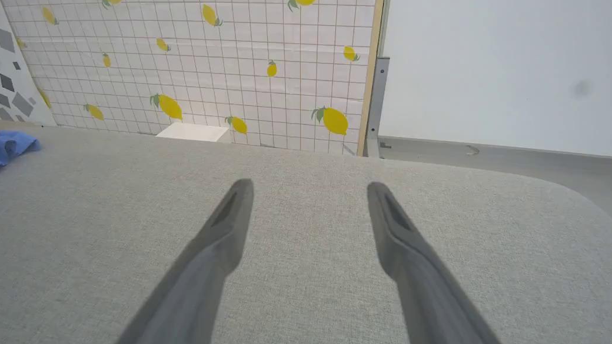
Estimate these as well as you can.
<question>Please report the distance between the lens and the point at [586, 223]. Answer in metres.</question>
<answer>It's about 0.352 m away.</answer>
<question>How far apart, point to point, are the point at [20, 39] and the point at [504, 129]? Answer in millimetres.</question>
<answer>Straight line: 1808 mm.</answer>
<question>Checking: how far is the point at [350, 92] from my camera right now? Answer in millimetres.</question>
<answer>Around 874 mm.</answer>
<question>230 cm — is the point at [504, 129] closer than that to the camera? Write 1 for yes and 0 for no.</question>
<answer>1</answer>
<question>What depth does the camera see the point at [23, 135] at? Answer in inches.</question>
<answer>The depth is 16.8 in.</answer>
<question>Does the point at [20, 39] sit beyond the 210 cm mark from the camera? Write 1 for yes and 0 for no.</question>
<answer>0</answer>
